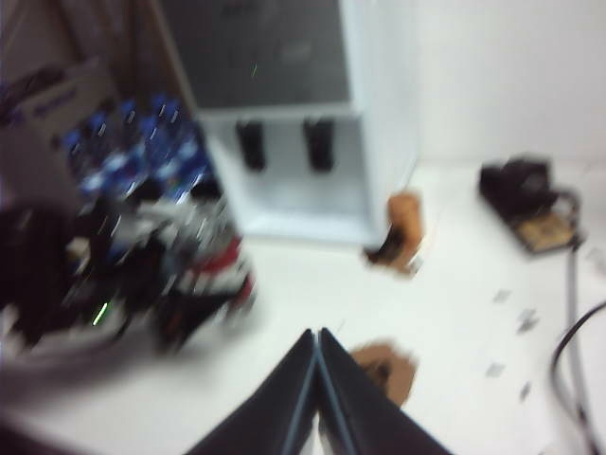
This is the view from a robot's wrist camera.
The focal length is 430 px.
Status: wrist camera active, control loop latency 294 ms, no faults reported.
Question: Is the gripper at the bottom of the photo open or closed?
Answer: The gripper appears to be closed, as its fingers meet at the tips.

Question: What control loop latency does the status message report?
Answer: The reported control loop latency is 294 ms.

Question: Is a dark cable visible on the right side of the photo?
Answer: Yes, a dark cable is visible on the right side.

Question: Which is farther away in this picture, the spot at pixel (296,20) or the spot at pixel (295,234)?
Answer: The spot at pixel (295,234)

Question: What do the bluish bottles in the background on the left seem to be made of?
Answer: They seem to be made of plastic.

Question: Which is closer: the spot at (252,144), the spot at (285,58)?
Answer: The spot at (285,58)

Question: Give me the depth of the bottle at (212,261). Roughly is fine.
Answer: 446 millimeters

